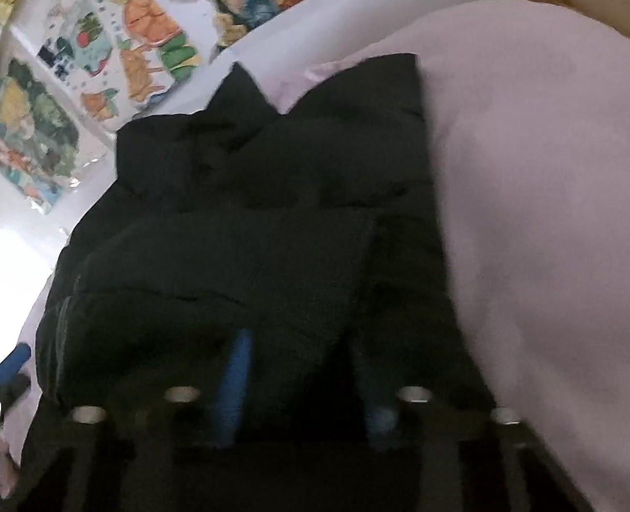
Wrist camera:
Is the point at (312,135) more in the foreground than the point at (412,204)? (yes/no)
Answer: no
Estimate the distance between the camera and the point at (189,5). Measure in centimeters. No need to be exact. Digits only.
Answer: 32
What's the distance to the point at (486,372) from the camera position, in centimeters? No need to be exact. Digits only.
Answer: 12
Let me know the depth of the point at (71,162). Measure in centimeters. No need to be exact. Digits only.
Answer: 56
Give an estimate of the distance between the point at (71,162) and the point at (312,135). Measure in centimeters. No need to be exact. Digits only.
Answer: 69
So how far away from us is the point at (529,142) in this picture, in centimeters? No need to be exact. Digits only.
Answer: 12
Estimate the distance that separates the point at (412,204) and the point at (189,5). Measure in centimeters. No need to be exact. Digits only.
Answer: 43
depth of the point at (438,363)
Measure in centimeters. No need to be exact. Digits only.
Answer: 12
